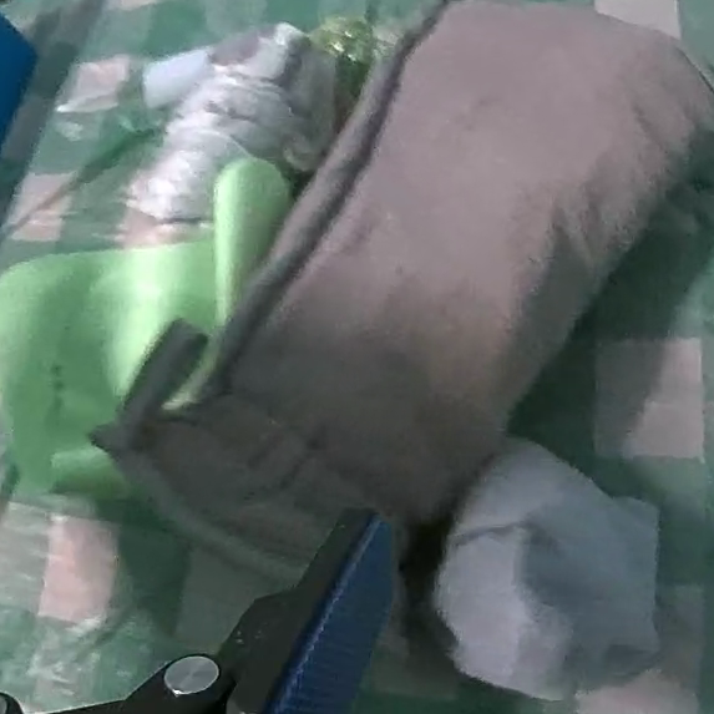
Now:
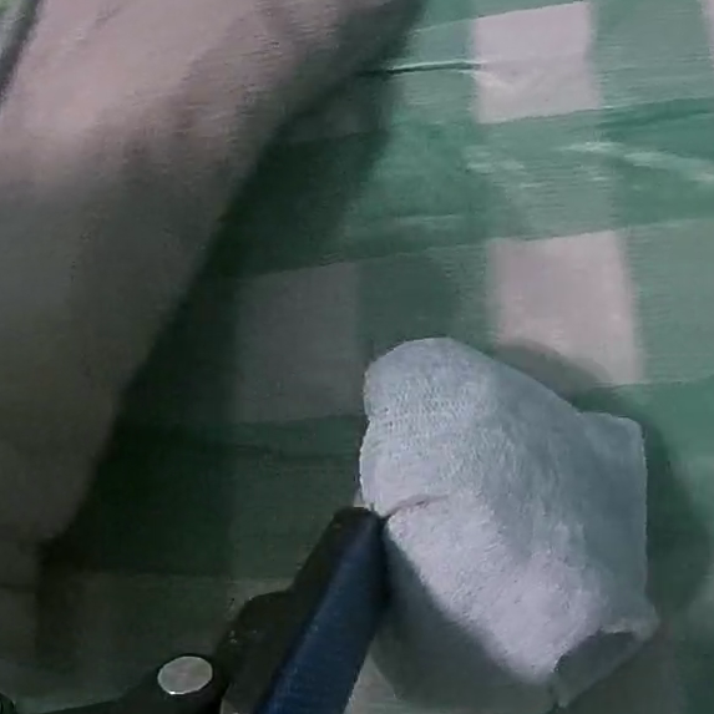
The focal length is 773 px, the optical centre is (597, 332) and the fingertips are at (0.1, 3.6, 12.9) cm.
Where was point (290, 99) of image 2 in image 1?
[659, 197]
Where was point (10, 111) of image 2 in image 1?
[383, 166]
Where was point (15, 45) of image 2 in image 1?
[381, 107]
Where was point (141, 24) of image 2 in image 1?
[528, 112]
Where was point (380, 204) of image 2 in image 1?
out of view
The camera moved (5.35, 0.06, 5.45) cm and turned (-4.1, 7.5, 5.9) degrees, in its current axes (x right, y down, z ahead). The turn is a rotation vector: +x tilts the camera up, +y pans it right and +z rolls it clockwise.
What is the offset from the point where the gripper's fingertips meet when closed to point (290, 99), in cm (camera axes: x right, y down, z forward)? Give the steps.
In image 1: (659, 197)
Lens distortion: too large to triangulate
Depth ≈ 15.3 cm
Right of the camera ≈ -6.7 cm
Down from the camera ≈ -5.1 cm
Offset = (right, down, depth) - fingertips = (-6.7, -5.1, 15.3) - (0.1, 3.6, 12.9) = (-6.8, -8.7, 2.4) cm
Between the fingers? no
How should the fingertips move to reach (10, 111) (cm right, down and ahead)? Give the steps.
In image 1: (383, 166)
Lens distortion: too large to triangulate
Depth ≈ 14.3 cm
Right of the camera ≈ -14.4 cm
Down from the camera ≈ -5.4 cm
Offset = (right, down, depth) - fingertips = (-14.4, -5.4, 14.3) - (0.1, 3.6, 12.9) = (-14.5, -9.0, 1.4) cm
Between the fingers? no
